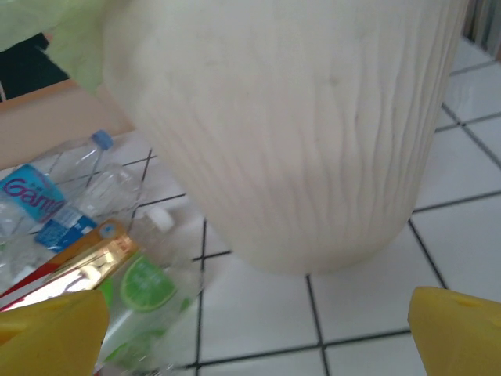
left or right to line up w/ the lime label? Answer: left
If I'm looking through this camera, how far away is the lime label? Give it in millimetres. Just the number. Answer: 245
